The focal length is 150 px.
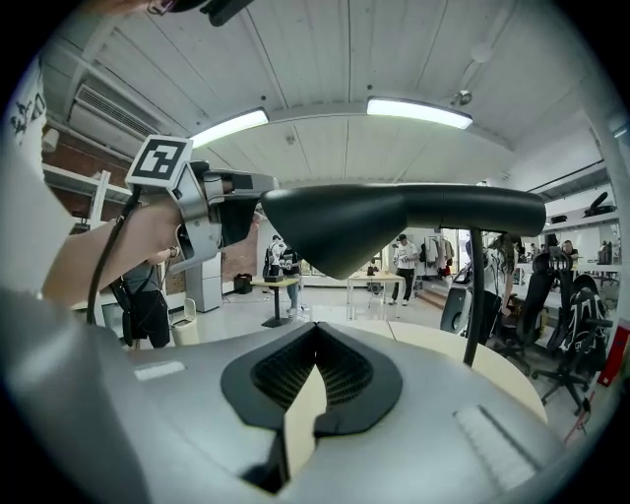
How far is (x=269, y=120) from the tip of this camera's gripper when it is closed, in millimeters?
1598

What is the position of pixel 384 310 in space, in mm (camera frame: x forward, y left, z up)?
(2492, -1200, -1070)

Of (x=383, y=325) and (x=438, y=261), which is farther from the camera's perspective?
(x=438, y=261)

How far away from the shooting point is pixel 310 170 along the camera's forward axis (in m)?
2.443

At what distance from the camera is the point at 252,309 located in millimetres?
2428

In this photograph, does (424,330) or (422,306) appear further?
(422,306)

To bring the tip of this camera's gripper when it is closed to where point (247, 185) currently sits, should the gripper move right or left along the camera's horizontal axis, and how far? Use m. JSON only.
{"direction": "left", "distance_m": 0.075}

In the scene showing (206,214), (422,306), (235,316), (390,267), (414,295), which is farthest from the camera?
(390,267)

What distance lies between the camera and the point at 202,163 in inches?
4.45

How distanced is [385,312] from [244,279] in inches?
127.52

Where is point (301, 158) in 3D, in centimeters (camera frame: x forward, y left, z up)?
(210.1, 26.8, 146.3)

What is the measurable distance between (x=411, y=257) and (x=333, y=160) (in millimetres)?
2377

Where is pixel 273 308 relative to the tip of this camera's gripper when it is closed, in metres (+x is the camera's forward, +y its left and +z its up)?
(2.439, 0.822, -0.975)

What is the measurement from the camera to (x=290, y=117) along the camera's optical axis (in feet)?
3.699

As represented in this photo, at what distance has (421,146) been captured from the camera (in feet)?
5.083

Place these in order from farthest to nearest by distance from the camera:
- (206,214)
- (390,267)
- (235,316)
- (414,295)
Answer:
1. (390,267)
2. (414,295)
3. (235,316)
4. (206,214)

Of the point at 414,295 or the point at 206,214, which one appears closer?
the point at 206,214

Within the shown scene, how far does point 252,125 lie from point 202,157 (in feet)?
4.708

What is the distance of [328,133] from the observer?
61.33 inches

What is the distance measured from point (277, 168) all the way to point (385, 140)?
1.780 m

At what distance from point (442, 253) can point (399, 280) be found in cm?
261.6

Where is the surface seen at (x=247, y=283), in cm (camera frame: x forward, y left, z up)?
(351.3, 180.4, -80.8)

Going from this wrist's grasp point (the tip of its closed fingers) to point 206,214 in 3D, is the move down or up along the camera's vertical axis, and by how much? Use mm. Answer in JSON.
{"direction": "up", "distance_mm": 89}

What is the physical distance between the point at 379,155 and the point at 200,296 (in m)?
3.615

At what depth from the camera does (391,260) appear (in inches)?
147.14

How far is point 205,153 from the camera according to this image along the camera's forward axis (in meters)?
1.650

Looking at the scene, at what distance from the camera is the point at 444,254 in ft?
11.316
